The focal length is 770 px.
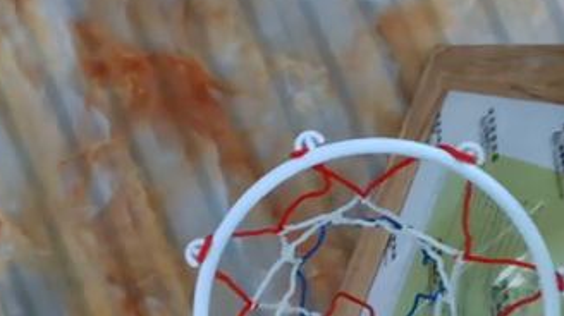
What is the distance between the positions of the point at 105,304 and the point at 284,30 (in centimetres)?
24.5

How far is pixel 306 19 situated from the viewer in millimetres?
566

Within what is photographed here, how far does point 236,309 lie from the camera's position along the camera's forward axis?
22.74 inches

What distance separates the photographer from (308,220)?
0.57 metres

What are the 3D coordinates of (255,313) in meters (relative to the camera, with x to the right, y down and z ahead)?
(-0.020, 0.115, 0.576)

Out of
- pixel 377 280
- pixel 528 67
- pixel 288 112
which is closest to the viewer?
pixel 528 67

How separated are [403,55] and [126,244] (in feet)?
0.82

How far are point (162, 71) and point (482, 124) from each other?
0.25 meters

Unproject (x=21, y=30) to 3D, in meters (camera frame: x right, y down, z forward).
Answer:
(-0.197, -0.097, 0.595)

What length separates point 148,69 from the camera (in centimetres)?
58.3

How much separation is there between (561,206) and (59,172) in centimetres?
37.9

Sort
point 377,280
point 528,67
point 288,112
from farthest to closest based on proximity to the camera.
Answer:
1. point 288,112
2. point 377,280
3. point 528,67

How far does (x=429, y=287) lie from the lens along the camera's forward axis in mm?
451

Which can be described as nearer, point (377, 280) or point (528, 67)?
point (528, 67)

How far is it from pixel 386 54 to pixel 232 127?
0.410 ft

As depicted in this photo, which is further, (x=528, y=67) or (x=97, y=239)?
(x=97, y=239)

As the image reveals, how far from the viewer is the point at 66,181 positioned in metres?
0.59

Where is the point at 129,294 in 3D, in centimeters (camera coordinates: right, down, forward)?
(-11.4, 10.2, 58.8)

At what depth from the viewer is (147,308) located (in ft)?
1.93

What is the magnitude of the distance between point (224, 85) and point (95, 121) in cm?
10.2

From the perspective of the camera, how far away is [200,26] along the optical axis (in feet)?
1.89

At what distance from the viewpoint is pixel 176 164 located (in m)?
0.58

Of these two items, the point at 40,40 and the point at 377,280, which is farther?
the point at 40,40
